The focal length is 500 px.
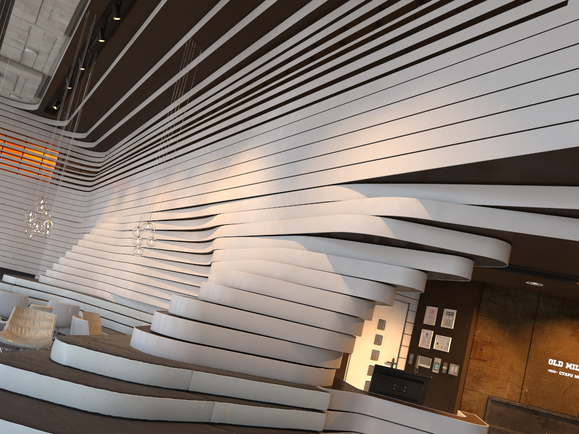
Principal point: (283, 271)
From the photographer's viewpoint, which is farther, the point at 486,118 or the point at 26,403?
the point at 486,118

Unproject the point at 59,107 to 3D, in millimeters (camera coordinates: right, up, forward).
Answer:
(-6867, 5007, 15280)

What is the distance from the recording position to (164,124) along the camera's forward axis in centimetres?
1124

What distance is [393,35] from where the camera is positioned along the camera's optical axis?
4.83m

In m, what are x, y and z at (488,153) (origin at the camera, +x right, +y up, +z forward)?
(1.46, 0.84, 3.56)

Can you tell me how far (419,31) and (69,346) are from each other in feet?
13.2

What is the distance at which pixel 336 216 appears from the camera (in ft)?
15.4

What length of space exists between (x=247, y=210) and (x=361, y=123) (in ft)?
7.05

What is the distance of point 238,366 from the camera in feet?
14.1

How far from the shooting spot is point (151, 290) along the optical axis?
9.74m

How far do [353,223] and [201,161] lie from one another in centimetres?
457

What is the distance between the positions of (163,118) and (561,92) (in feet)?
31.8

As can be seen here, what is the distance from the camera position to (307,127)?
5.74m

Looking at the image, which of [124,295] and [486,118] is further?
[124,295]

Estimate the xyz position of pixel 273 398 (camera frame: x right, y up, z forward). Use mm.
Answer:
(-82, -1069, 4169)

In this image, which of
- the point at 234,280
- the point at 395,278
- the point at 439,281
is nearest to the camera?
the point at 395,278

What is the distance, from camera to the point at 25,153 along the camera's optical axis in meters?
17.4

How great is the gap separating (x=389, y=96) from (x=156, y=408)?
3397 mm

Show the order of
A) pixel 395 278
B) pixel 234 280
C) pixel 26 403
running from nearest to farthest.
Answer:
pixel 26 403, pixel 395 278, pixel 234 280

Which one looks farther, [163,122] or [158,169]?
[163,122]

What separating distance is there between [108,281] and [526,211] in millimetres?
9613

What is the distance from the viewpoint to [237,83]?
26.4 feet

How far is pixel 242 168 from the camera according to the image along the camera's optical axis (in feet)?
22.7
